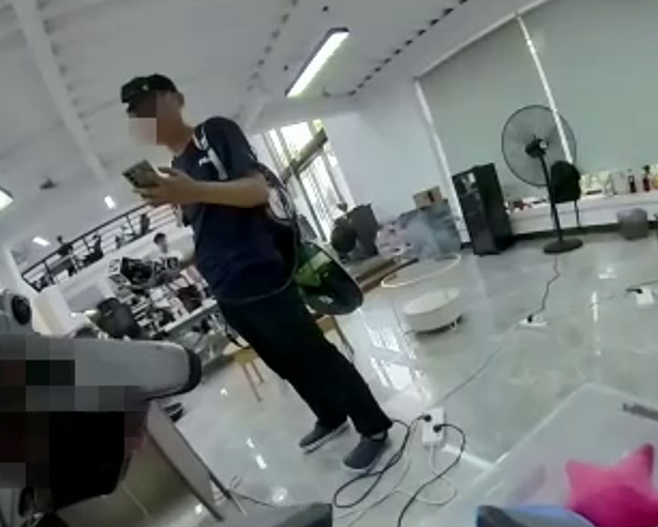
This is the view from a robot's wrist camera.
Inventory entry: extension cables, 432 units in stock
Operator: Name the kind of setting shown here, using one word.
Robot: workshop
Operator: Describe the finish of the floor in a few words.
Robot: shiny, reflective pale tiles
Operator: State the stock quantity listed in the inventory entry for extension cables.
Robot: 432 units
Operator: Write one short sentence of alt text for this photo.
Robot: A person in a dark cap and dark clothes stands holding a phone in a bright, white-walled room.
Operator: Looking at this photo, what's the depth of pixel (509, 86)?
Robot: about 3.37 m
Operator: If you measured straight from pixel (622, 352) to the pink star at pixel (624, 493) with a ruler, what would you get?
Robot: about 0.93 m
